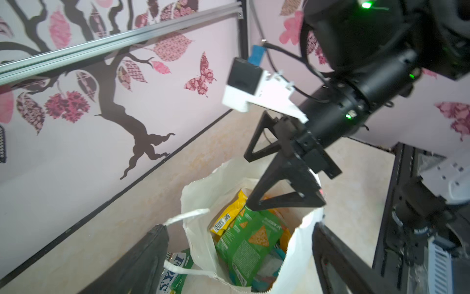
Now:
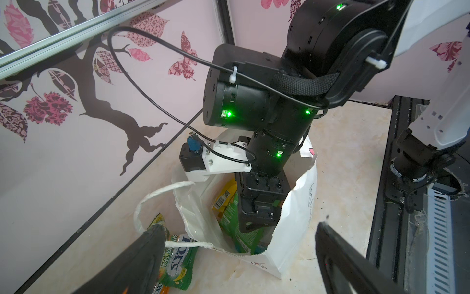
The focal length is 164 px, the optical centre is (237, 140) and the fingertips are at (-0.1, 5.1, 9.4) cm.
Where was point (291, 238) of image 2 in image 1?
[292, 276]
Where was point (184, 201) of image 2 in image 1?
[191, 223]
